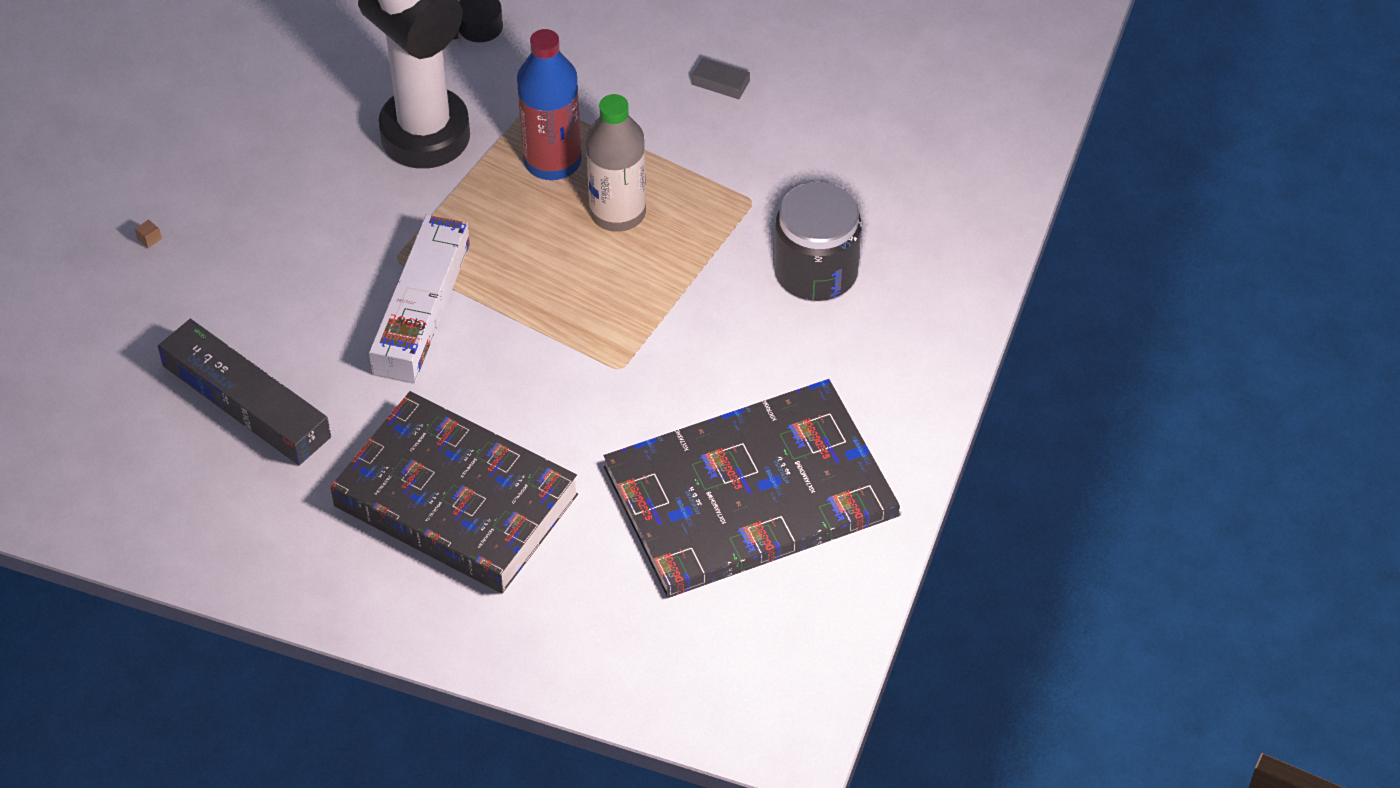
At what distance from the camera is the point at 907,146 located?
2988 mm

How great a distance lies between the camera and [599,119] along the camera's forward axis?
2.82 metres

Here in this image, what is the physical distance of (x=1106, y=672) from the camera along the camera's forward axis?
10.950ft

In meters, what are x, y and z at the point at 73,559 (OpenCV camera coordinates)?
(-0.609, 0.161, 2.668)

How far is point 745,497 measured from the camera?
8.812ft

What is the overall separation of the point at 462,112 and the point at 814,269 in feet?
1.46

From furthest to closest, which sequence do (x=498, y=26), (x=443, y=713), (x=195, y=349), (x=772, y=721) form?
(x=443, y=713) > (x=498, y=26) > (x=195, y=349) > (x=772, y=721)

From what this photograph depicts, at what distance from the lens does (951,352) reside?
2819mm

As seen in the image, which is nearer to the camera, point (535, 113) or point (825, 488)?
point (825, 488)

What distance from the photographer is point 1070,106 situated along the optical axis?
3.02 metres

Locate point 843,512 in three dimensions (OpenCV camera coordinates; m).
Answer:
(0.140, 0.115, 2.675)

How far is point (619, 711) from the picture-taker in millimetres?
2566

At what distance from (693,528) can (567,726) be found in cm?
23.9

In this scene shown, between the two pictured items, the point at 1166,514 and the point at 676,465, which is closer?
the point at 676,465

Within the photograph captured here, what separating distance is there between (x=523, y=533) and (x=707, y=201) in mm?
484

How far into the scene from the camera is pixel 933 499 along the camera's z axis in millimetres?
2709

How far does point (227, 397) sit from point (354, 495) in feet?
0.59
